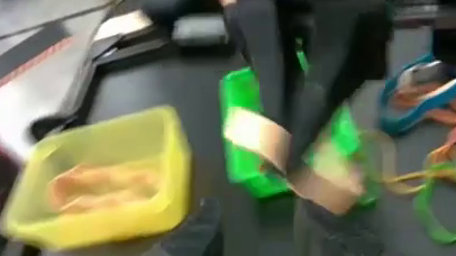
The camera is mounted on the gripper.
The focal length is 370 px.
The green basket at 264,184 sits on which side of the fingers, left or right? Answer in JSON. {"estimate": "right"}
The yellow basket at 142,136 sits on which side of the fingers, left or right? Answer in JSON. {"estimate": "left"}
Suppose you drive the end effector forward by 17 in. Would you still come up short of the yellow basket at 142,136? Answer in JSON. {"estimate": false}
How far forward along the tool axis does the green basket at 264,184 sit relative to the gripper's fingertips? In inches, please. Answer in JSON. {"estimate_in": 8.6}
